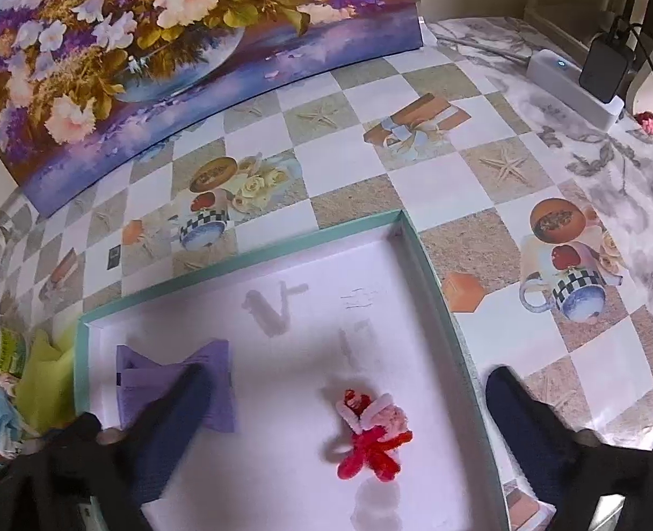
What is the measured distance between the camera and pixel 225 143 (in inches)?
12.46

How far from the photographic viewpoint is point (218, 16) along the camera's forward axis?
0.264 meters

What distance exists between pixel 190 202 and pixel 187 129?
0.410 feet

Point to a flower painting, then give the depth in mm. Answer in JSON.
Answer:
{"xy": [178, 14], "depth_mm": 250}

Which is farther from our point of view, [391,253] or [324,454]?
[391,253]

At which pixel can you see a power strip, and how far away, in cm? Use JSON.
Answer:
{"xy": [575, 90], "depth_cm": 23.2}

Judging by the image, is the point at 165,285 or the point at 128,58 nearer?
the point at 165,285

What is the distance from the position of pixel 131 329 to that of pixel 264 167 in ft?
0.611

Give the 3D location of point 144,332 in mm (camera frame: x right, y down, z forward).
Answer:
(-153, 55, 243)

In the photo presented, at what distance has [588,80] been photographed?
21.4 centimetres

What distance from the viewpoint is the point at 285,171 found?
0.918 feet

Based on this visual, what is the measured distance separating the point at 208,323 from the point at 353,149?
0.186 metres

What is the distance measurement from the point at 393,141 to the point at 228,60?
0.209 m

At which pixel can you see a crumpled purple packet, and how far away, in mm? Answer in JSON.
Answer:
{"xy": [151, 369], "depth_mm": 187}

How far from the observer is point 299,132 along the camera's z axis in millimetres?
297

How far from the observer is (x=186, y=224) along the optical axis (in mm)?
283

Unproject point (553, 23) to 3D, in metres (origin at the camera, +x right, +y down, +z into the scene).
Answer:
(0.344, -0.380, 0.314)

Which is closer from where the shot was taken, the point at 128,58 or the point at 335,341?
the point at 335,341

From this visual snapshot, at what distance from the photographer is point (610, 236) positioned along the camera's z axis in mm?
192

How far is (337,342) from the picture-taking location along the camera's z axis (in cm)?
20.8
